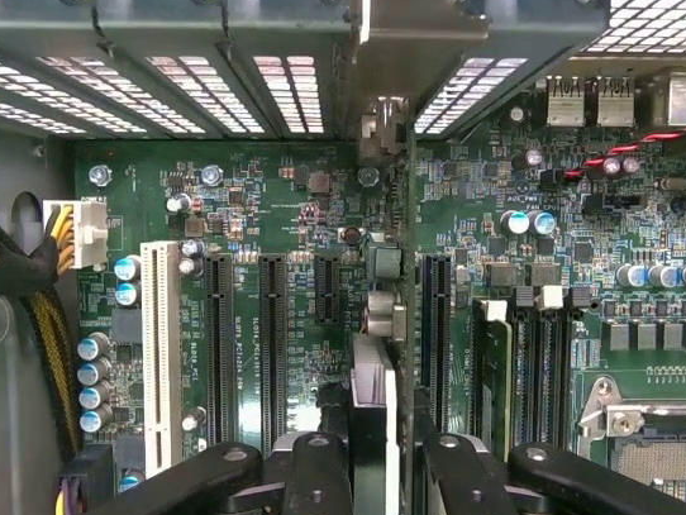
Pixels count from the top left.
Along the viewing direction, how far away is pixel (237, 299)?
Pixel (237, 299) sits about 18.9 cm away.

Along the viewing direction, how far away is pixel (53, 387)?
Pixel (53, 387) sits about 18.0 cm away.

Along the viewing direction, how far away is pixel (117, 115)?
Pixel (117, 115) sits about 14.4 cm away.

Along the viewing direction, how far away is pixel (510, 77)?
Pixel (510, 77) sits about 10.7 cm away.

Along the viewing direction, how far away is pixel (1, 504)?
Pixel (1, 504) sits about 15.8 cm away.

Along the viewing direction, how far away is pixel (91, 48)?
Pixel (91, 48) sits about 8.8 cm away.

